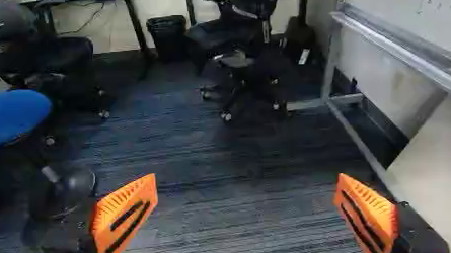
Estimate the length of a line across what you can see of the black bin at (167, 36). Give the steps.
True size: about 42.2 cm
Edges: (165, 16), (171, 60)
Size in pixels = sqrt((171 - 165)^2 + (60 - 16)^2) = 44 px
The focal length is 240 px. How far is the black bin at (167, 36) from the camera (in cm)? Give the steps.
Depth = focal length * true size / size in pixels = 240 * 42.2 / 44 = 230.2 cm
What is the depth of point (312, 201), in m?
1.145
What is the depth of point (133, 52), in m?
2.652
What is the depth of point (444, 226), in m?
0.893
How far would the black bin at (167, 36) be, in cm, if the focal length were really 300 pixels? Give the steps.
Depth = focal length * true size / size in pixels = 300 * 42.2 / 44 = 287.7 cm
